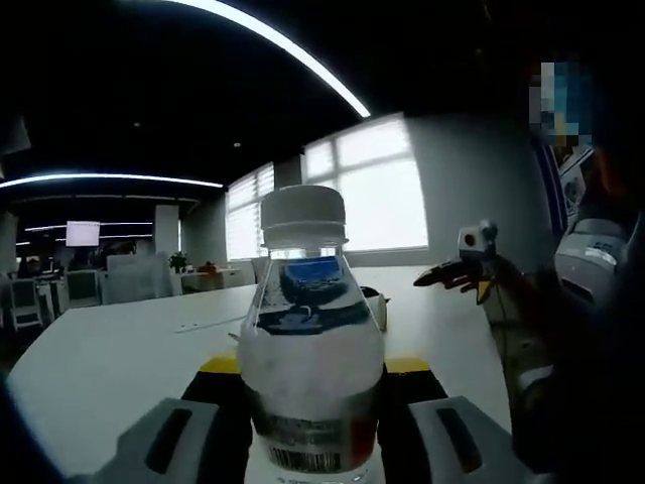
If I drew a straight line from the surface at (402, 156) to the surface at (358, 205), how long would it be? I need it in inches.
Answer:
about 35.3 in
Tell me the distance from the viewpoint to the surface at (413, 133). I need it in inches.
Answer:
about 86.5 in
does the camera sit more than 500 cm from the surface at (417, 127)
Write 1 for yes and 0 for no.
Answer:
0
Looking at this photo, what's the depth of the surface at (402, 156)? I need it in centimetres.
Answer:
about 234.3 cm
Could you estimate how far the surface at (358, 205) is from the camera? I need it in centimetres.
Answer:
about 280.1 cm
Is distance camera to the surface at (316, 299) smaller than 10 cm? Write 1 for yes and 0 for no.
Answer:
1
